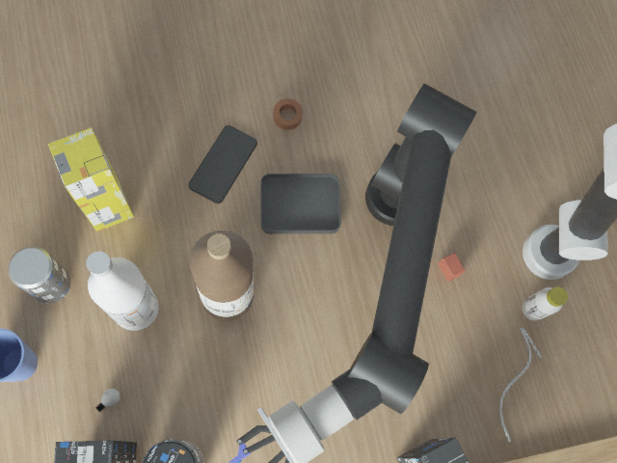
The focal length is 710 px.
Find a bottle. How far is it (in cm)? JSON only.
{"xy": [544, 303], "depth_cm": 116.4}
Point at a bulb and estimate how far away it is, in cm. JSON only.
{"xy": [108, 399], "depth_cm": 112.6}
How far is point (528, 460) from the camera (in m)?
1.168
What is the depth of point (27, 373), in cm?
111.8
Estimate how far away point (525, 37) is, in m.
1.410
